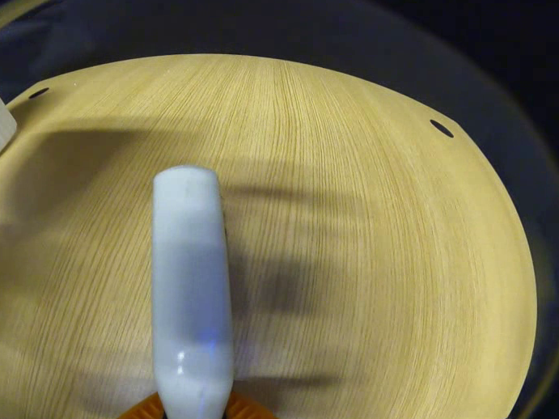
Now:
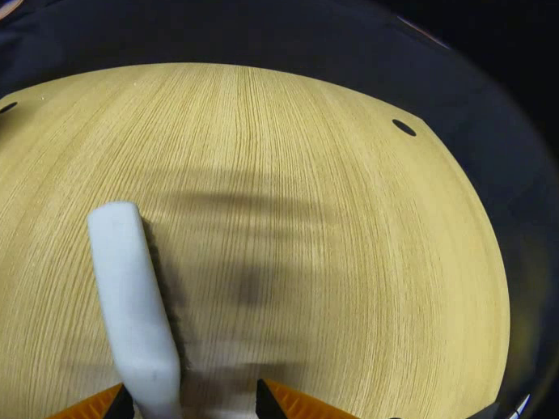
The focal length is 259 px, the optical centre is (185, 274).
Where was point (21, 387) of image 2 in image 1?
[29, 376]
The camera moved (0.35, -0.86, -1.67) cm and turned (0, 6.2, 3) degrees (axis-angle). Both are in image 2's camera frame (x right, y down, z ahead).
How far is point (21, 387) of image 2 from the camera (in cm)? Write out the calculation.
In image 1: (29, 376)
Lens distortion: too large to triangulate
Depth by eye ~ 14.7 cm
